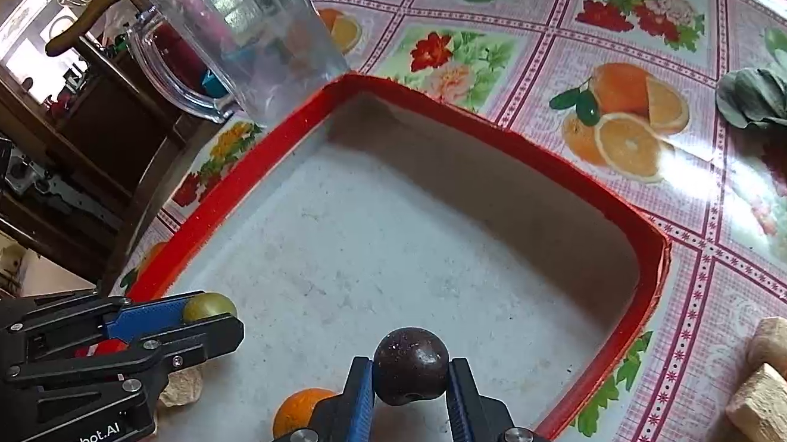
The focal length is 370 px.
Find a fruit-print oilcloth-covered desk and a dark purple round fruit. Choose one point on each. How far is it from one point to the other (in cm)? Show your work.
Fruit-print oilcloth-covered desk: pixel (606, 19), depth: about 17.9 cm
Dark purple round fruit: pixel (411, 366), depth: about 11.6 cm
Difference in the image plane: about 24.7 cm
Depth difference = 17.9 - 11.6 = 6.3 cm
Distance = sqrt(difference in the image plane^2 + depth difference^2) = sqrt(24.7^2 + 6.3^2) = 25.5 cm
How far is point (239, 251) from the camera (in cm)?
20.5
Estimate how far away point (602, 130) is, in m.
0.166
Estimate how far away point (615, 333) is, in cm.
12.1
